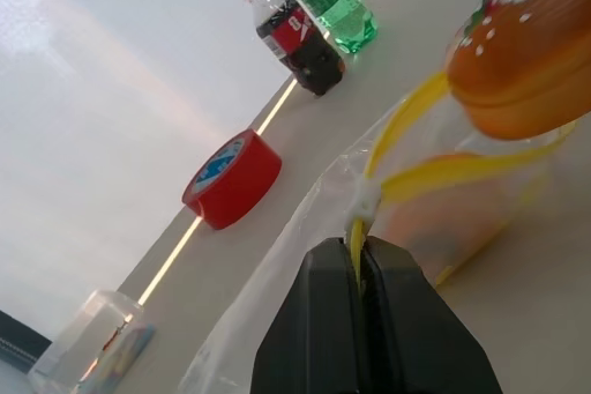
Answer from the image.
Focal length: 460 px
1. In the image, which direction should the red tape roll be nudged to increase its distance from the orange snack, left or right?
left
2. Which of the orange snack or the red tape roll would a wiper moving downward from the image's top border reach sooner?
the orange snack
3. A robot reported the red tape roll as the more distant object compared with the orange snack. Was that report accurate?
yes
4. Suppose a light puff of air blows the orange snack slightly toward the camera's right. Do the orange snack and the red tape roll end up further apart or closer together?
further apart
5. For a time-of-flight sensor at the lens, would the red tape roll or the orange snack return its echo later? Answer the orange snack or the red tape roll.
the red tape roll
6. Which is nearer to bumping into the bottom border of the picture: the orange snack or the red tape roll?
the red tape roll
